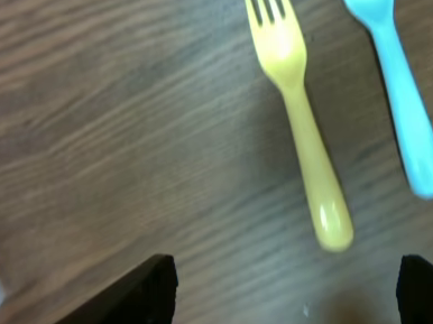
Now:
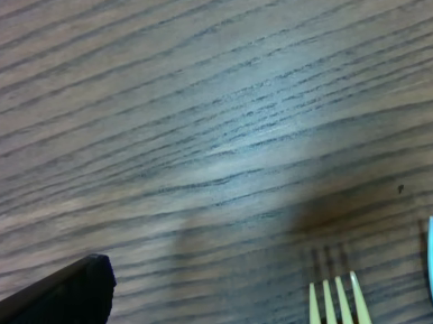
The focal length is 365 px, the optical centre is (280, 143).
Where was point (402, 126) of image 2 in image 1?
out of view
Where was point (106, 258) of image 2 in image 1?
on the gripper
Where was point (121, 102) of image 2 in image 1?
out of view
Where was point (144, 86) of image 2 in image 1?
out of view
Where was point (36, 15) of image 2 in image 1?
out of view
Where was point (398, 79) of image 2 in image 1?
out of view
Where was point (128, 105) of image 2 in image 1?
out of view
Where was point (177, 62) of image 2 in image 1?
out of view
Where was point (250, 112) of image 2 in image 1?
out of view
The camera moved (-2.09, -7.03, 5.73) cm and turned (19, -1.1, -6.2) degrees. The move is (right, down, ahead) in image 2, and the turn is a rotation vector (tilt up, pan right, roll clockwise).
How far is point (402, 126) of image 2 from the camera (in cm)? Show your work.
Match in image 1: out of view, so can't triangulate
Depth by eye ≈ 14.9 cm
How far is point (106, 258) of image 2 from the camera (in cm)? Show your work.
Match in image 1: it moves with the camera, so can't triangulate
Depth by eye ≈ 9.4 cm
